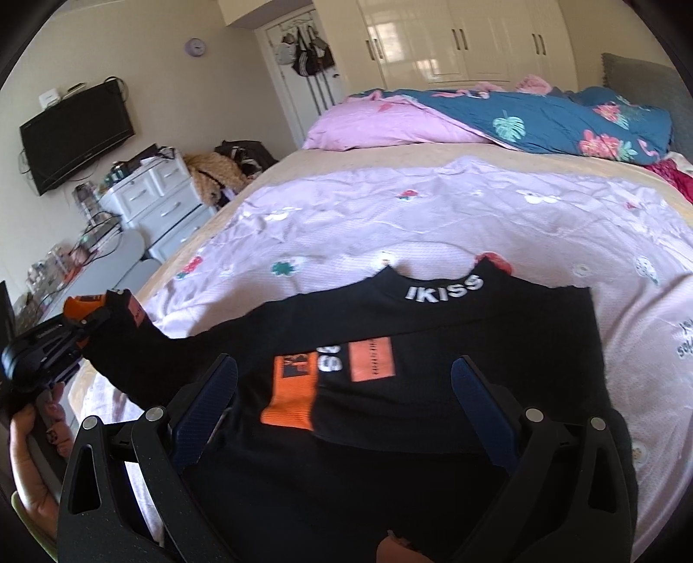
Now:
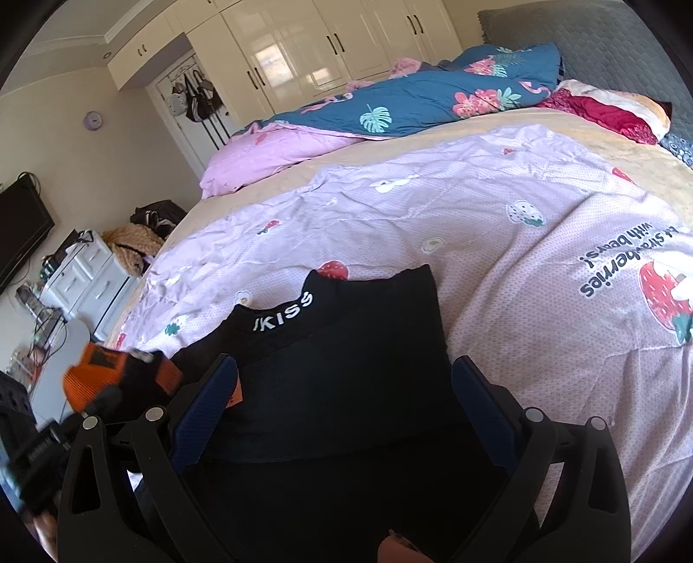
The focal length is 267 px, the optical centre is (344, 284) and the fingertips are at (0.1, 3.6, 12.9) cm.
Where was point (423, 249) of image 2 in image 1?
[575, 271]
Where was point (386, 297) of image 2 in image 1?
[555, 305]
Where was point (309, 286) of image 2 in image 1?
[479, 271]
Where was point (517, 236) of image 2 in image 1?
[645, 288]
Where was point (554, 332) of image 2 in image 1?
[660, 376]
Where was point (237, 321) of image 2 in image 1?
[386, 283]
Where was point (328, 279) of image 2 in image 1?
[497, 269]
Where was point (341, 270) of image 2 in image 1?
[504, 264]
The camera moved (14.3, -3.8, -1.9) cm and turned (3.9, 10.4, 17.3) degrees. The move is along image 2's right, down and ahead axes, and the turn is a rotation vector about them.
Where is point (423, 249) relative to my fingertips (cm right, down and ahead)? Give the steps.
Match in image 1: (575, 271)
Lens distortion: too large to triangulate
Depth by eye ≈ 33.3 cm
Right of the camera ≈ 10.3 cm
Down from the camera ≈ -4.5 cm
Offset = (right, down, depth) - fingertips = (10.3, -4.5, 33.3) - (0.1, 3.6, 12.9) = (10.2, -8.1, 20.4) cm
Between the fingers? no
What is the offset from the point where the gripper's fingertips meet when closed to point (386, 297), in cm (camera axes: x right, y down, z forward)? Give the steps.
Match in image 1: (555, 305)
Lens distortion: too large to triangulate
Depth by eye ≈ 28.1 cm
Right of the camera = (x - centre x) · depth / focal length = (386 - 344) · 28.1 / 267 = 4.4 cm
Down from the camera = (y - centre y) · depth / focal length = (297 - 284) · 28.1 / 267 = 1.4 cm
Offset = (right, down, depth) - fingertips = (4.4, 1.4, 28.1) - (0.1, 3.6, 12.9) = (4.3, -2.2, 15.2) cm
Between the fingers? no
